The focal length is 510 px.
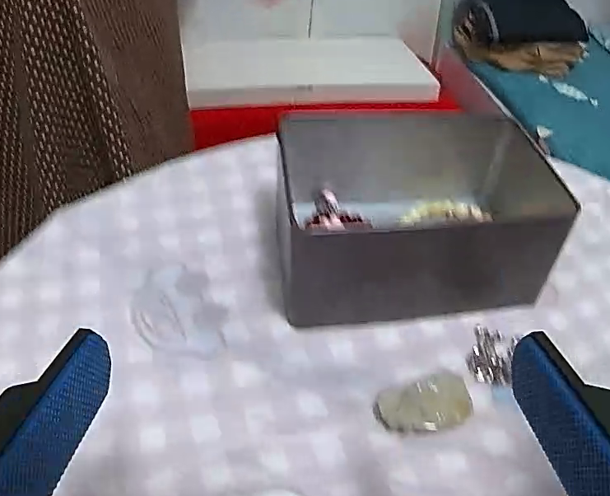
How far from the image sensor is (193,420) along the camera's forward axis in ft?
0.693

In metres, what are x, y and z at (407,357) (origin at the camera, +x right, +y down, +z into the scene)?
(0.049, 0.054, 0.240)

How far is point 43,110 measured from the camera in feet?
1.760

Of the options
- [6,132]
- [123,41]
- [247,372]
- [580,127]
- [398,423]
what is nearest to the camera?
[398,423]

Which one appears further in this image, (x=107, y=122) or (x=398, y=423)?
(x=107, y=122)

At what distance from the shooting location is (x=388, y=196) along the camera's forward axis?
1.030 feet

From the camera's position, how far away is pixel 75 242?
28.3 centimetres

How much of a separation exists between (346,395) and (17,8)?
20.99 inches

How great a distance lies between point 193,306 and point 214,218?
6.8cm

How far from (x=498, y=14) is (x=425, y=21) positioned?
286 millimetres

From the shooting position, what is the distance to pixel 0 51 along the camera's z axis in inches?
19.52

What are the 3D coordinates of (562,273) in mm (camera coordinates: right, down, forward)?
(157, 19, 281)

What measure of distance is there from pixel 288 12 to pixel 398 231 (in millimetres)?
1215

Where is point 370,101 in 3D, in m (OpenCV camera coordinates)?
(0.152, -0.334, 1.123)

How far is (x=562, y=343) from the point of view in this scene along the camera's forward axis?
0.245 meters

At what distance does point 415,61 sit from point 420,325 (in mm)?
1117

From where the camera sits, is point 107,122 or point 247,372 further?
point 107,122

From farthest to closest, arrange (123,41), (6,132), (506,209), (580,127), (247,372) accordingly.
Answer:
(580,127)
(123,41)
(6,132)
(506,209)
(247,372)

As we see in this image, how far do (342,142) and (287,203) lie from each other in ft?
0.271

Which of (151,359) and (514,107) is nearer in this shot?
(151,359)

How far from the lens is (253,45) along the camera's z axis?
1.250 meters

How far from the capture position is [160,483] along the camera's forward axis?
0.189m

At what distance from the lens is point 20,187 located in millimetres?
614
